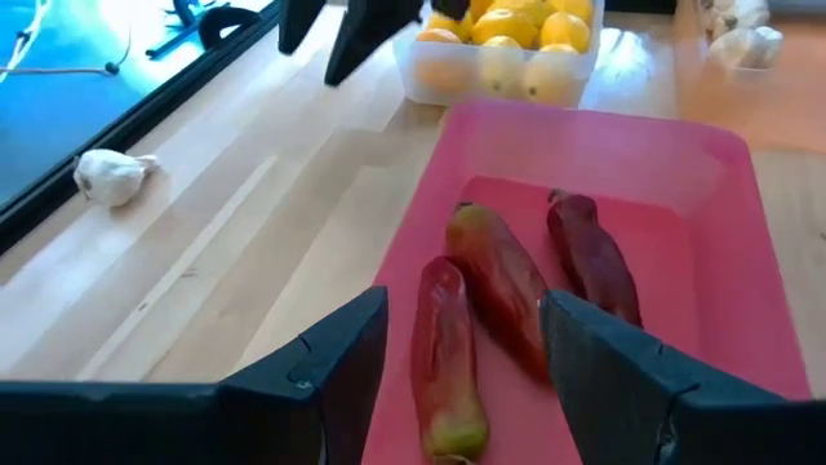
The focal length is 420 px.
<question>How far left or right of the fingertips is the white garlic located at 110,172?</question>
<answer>It's 25.9 cm to the left.</answer>
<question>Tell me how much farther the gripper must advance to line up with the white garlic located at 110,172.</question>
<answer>23.6 cm more.</answer>
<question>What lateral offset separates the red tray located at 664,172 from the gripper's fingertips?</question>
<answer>Roughly 16.7 cm to the right.</answer>
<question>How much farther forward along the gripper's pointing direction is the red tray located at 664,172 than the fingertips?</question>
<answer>Close to 20.0 cm.</answer>
